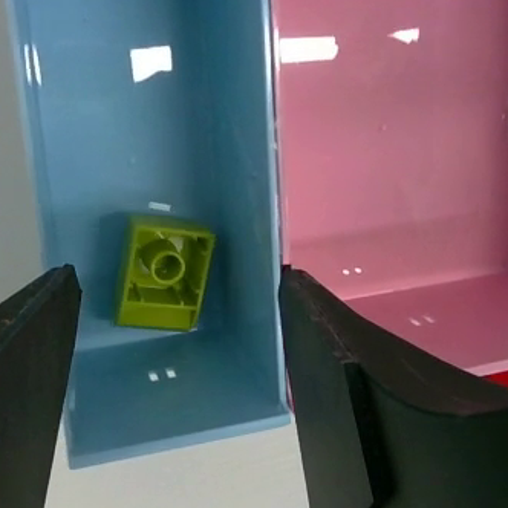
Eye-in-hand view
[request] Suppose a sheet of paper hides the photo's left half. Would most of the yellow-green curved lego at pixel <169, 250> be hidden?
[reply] yes
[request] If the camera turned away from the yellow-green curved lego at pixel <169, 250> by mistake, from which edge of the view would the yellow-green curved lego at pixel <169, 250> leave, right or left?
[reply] left
